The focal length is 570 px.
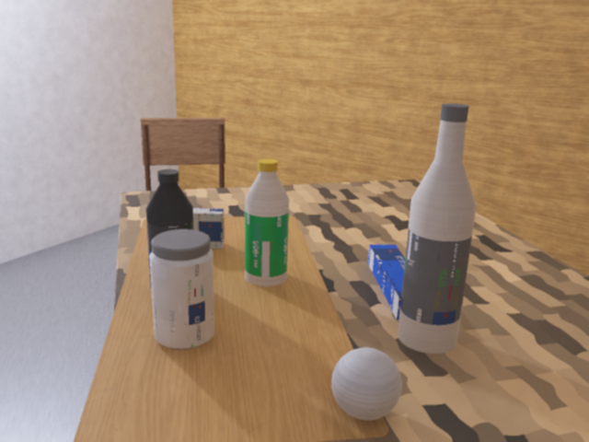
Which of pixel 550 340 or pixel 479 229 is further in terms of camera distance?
pixel 479 229

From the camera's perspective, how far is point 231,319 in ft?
2.534

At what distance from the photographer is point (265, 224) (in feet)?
2.756

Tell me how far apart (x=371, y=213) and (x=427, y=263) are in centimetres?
55.9

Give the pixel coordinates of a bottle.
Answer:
(266,227)

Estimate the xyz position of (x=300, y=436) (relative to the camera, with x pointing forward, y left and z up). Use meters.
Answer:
(0.560, -0.006, -0.212)

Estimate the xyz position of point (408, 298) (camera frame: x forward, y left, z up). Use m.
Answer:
(0.707, -0.141, -0.097)

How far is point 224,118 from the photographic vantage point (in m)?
2.920

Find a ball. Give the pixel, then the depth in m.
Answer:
(366,384), 0.550 m

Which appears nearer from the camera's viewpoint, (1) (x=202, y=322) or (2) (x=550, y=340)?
(1) (x=202, y=322)

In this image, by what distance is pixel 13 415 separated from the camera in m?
1.987

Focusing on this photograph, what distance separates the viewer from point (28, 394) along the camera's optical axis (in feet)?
6.889

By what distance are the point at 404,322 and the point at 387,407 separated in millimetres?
178

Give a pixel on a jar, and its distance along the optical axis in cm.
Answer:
(182,288), 66.5 cm

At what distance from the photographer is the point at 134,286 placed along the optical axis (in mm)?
858

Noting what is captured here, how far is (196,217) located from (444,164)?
484 mm

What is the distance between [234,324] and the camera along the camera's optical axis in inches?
29.95

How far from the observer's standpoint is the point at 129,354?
2.248ft

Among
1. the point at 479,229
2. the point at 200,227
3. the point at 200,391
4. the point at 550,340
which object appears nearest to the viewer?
the point at 200,391

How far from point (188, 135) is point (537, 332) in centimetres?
238.6
